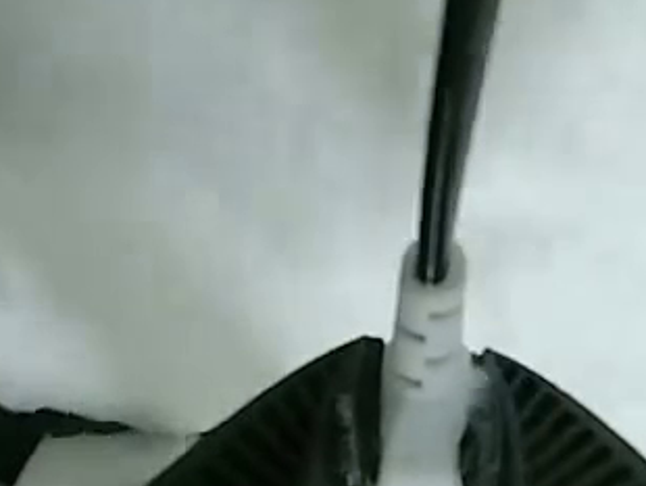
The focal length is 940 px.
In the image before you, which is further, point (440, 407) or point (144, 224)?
point (144, 224)

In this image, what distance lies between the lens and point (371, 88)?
0.446 ft

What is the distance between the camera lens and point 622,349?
163 millimetres

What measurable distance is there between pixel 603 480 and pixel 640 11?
57 mm

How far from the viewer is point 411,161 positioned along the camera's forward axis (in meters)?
0.144

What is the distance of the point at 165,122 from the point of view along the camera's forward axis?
155 mm

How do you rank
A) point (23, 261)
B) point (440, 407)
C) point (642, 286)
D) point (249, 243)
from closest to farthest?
point (440, 407), point (642, 286), point (249, 243), point (23, 261)

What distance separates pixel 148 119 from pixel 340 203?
1.29 inches

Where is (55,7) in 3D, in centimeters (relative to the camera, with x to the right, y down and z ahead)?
(-3.8, -3.4, 14.4)

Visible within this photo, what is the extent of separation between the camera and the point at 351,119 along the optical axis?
142 millimetres

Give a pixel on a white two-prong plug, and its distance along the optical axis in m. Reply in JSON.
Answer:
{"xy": [428, 322], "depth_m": 0.115}

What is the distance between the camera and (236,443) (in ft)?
0.366

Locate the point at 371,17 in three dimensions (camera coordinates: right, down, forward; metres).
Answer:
(0.007, -0.030, 0.126)

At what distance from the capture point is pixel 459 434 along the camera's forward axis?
4.83 inches

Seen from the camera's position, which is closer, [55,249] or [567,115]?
[567,115]

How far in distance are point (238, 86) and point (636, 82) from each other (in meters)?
0.059

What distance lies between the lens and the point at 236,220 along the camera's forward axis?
6.63 inches

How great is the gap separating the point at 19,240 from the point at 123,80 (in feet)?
0.184
